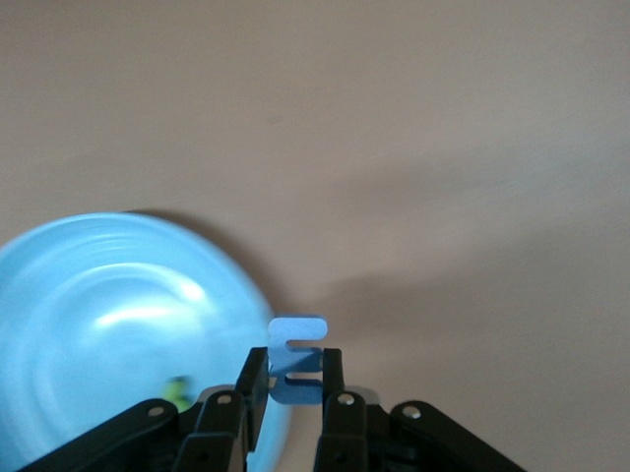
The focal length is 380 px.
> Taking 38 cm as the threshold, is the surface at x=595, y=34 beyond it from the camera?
No.
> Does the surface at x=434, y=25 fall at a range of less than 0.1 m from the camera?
No.
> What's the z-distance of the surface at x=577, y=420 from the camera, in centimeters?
That's 23.5 cm.
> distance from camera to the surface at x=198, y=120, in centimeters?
Close to 23.7 cm.
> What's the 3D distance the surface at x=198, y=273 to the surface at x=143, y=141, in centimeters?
They're about 9.2 cm apart.
